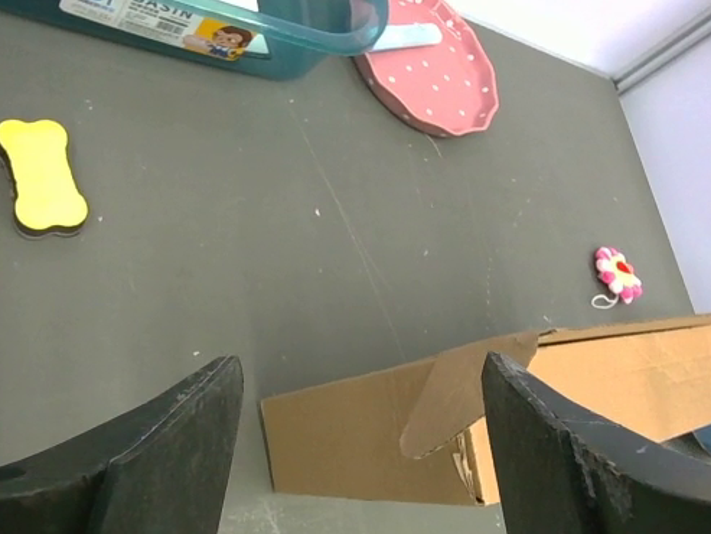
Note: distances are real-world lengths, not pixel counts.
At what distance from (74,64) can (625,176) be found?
0.701 m

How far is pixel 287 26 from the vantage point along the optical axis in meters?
0.408

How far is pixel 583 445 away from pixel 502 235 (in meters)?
0.524

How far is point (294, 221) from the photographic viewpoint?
17.70 inches

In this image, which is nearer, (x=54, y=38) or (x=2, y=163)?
(x=2, y=163)

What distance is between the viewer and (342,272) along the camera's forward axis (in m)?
0.456

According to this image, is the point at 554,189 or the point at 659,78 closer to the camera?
the point at 554,189

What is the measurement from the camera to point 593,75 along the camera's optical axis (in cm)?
86.4

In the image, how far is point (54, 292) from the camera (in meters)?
0.332

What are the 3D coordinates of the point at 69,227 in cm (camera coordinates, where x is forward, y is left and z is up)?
(33.6, 17.0, 2.3)

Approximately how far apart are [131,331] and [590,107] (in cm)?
72.1

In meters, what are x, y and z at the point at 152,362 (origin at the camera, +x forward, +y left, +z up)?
(0.348, 0.127, -0.060)

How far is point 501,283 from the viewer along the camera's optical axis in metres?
0.561

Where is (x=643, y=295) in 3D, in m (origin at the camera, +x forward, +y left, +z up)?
(0.706, -0.364, -0.036)

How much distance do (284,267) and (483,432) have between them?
23.4cm

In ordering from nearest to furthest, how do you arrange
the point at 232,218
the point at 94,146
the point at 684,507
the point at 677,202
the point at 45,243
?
the point at 684,507 → the point at 45,243 → the point at 94,146 → the point at 232,218 → the point at 677,202

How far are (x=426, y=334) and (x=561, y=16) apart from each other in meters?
0.545

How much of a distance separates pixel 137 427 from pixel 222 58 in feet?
1.327

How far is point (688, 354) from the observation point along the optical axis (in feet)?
1.113

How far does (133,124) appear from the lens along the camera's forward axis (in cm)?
40.4

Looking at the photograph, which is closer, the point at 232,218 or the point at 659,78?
the point at 232,218

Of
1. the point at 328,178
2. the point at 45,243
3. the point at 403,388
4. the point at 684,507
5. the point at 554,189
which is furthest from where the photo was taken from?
the point at 554,189

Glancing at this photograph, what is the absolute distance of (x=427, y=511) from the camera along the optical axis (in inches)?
16.36
